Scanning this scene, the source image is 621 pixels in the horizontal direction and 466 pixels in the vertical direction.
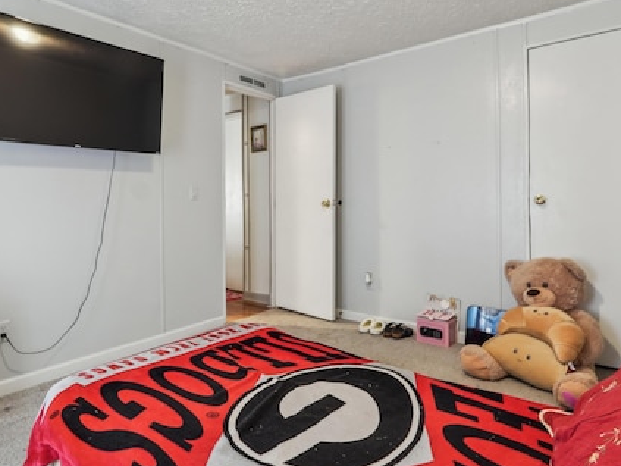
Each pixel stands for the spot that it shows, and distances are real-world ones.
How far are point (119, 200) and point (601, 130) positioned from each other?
10.9ft

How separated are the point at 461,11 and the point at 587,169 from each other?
136 cm

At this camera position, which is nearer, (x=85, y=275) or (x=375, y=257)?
(x=85, y=275)

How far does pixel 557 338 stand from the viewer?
2.54 meters

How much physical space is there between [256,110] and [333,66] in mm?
1026

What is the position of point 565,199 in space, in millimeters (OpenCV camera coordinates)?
(1735, -243, 2998)

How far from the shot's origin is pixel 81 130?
2439 mm

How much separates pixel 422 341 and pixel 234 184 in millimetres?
2695

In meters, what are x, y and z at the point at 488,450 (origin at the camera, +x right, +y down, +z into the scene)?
(0.47, 0.58, 1.20)

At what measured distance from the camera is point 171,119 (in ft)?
10.4

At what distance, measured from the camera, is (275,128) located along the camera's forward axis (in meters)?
4.23

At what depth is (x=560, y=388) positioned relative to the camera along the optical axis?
2.31 m

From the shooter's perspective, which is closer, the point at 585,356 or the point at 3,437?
the point at 3,437

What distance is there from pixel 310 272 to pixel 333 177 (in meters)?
0.95

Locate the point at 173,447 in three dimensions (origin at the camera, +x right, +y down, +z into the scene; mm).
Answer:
(-385, 594, 1147)

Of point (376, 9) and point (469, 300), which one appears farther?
point (469, 300)

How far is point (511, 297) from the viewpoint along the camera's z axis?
3.21 meters

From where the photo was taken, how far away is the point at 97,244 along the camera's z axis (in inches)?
108

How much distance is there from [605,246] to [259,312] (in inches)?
114

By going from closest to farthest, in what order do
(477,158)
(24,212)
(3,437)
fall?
1. (3,437)
2. (24,212)
3. (477,158)

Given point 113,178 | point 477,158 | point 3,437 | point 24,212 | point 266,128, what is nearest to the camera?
point 3,437

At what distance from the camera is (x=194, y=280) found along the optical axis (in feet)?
11.2

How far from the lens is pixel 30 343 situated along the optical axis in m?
2.44
